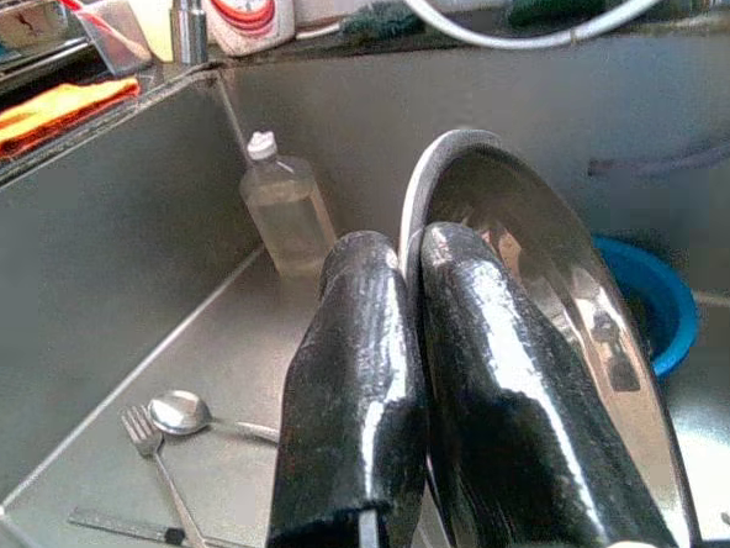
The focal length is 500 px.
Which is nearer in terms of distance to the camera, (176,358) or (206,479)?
(206,479)

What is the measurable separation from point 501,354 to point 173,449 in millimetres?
423

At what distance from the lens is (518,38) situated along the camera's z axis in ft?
1.077

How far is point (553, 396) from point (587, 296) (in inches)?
6.19

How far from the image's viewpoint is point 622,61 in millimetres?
322

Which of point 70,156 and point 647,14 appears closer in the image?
point 647,14

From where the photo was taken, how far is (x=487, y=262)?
0.077 m

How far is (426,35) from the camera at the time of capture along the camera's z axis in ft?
1.263

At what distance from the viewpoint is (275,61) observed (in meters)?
0.467

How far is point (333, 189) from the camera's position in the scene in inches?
20.73

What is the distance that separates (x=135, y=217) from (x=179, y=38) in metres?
0.208

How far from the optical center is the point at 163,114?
1.548ft

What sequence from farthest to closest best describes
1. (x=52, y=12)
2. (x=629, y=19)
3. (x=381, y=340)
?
(x=52, y=12), (x=629, y=19), (x=381, y=340)

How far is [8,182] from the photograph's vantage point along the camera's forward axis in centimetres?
38.0

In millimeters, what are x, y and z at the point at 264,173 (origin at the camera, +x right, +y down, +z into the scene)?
(-99, -100, 480)

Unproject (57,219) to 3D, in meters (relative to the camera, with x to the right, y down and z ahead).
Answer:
(-0.261, -0.047, 0.407)

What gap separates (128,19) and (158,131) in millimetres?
188

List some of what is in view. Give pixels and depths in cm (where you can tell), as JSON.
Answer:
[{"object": "steel bowl", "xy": [539, 294]}, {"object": "clear bottle", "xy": [286, 206]}, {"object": "spoon", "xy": [186, 415], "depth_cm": 43.0}]
